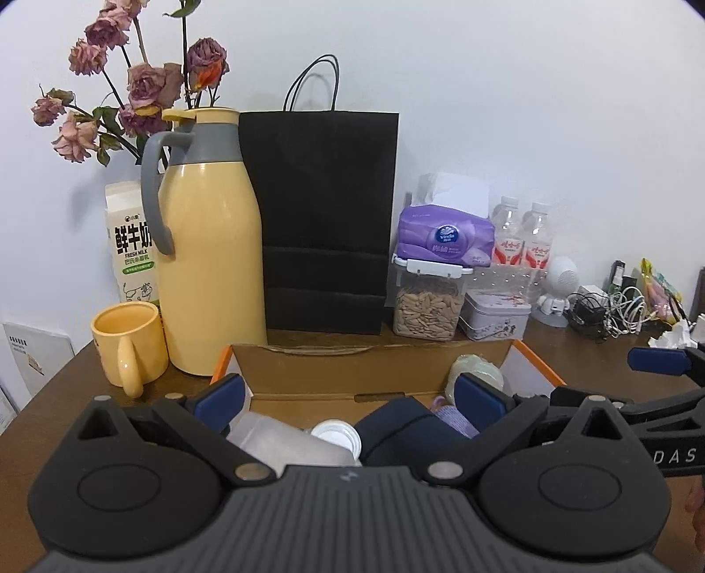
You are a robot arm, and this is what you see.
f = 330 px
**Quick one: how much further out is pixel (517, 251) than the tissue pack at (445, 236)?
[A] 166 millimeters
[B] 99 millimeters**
B

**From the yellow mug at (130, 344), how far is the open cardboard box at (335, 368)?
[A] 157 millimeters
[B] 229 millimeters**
B

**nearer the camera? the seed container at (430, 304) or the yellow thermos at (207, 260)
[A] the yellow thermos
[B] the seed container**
A

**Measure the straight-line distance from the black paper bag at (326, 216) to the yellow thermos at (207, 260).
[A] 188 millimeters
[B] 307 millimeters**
A

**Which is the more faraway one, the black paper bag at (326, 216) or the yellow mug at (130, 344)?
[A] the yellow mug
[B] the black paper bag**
B

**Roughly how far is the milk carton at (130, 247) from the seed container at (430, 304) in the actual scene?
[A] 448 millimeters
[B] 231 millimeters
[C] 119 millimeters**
A

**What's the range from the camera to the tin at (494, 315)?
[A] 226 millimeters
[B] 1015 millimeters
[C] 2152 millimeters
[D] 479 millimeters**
D

